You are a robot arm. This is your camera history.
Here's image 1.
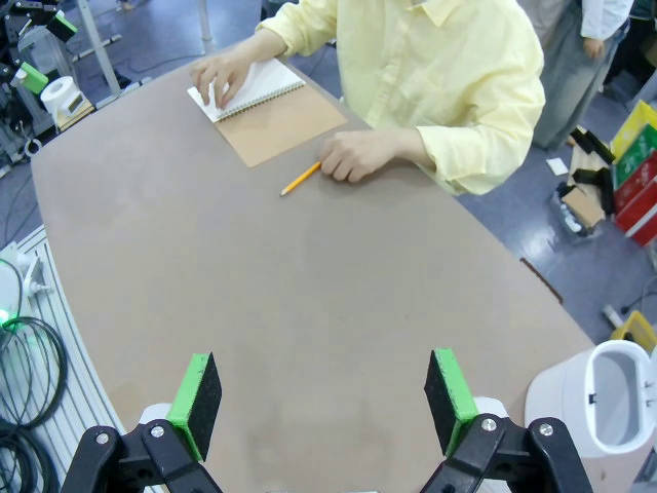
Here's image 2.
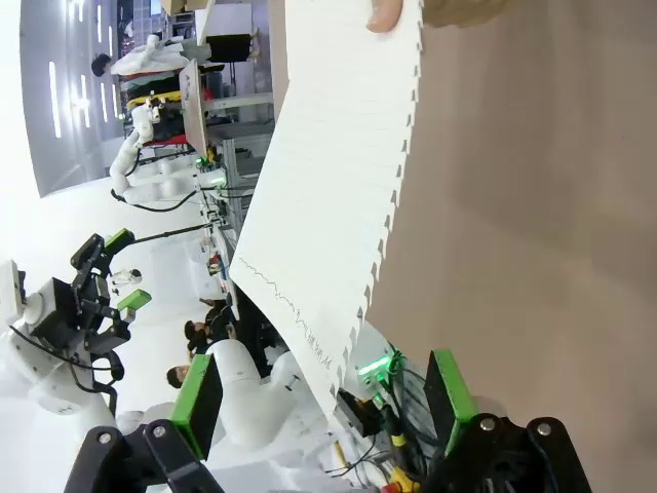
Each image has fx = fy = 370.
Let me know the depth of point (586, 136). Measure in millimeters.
The distance between the lens and point (586, 136) is 196 mm.
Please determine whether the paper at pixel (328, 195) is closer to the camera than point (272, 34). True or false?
True
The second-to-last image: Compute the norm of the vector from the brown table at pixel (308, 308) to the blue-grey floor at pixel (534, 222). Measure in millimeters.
The 3D distance between the brown table at pixel (308, 308) and the blue-grey floor at pixel (534, 222) comes to 1665 mm.
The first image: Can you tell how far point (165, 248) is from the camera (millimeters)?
Measured from the camera, point (165, 248) is 517 mm away.
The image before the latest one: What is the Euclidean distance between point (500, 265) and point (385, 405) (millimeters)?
Straight-line distance, point (500, 265) to point (385, 405): 276 mm.
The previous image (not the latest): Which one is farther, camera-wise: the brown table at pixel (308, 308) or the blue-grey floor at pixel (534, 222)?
Between the brown table at pixel (308, 308) and the blue-grey floor at pixel (534, 222), the one lying at greater depth is the blue-grey floor.
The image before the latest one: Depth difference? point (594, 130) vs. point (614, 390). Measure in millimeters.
The camera's distance to point (594, 130) is greater than its distance to point (614, 390) by 1806 mm.
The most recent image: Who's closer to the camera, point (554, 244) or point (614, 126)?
Between point (554, 244) and point (614, 126), the one more in the foreground is point (614, 126).
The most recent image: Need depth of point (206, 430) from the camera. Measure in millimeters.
The distance from the camera to point (206, 430) is 110 mm.
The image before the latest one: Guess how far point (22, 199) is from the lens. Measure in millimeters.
Looking through the camera, point (22, 199) is about 1577 mm away.
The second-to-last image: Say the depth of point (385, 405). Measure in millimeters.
From where the picture was taken, point (385, 405) is about 430 mm away.
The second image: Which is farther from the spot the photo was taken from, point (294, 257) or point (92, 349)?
Of the pair point (294, 257) and point (92, 349), the one farther out is point (92, 349).
